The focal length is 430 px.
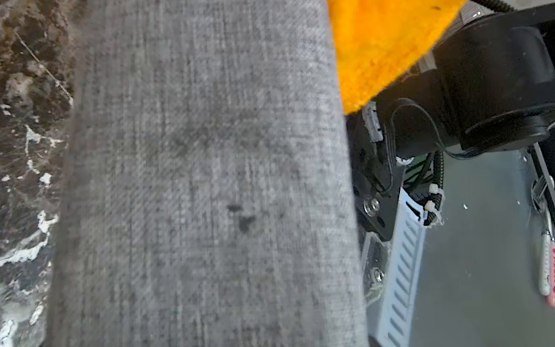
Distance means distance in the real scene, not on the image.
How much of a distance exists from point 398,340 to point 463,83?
0.184 m

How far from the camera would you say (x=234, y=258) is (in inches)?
3.11

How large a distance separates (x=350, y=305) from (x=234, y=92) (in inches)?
1.71

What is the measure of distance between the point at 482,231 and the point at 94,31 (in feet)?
1.721

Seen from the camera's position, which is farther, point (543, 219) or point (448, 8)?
point (543, 219)

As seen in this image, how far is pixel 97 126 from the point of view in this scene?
81 mm

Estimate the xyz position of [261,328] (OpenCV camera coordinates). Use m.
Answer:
(-0.003, 0.024, 0.078)

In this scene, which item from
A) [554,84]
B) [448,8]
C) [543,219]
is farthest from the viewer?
[543,219]

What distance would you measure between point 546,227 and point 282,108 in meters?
0.698

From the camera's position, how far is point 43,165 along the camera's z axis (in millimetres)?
192

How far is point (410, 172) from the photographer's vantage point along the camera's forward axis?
457mm

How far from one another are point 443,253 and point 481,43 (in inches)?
8.23

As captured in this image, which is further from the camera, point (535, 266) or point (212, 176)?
point (535, 266)

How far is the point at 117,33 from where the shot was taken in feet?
0.284

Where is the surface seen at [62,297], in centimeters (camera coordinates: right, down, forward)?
(-3.7, 2.0, 7.3)

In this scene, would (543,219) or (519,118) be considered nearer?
(519,118)

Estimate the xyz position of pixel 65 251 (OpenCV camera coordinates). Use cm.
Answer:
(-3.8, 1.3, 7.5)

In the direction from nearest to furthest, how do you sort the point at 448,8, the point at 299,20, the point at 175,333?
the point at 175,333 < the point at 299,20 < the point at 448,8

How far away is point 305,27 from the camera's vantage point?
0.318 ft

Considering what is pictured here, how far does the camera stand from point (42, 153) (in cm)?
19.3

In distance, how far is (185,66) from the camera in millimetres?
85

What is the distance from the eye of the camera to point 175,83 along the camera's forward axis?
0.275 ft

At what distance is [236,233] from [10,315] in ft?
0.474
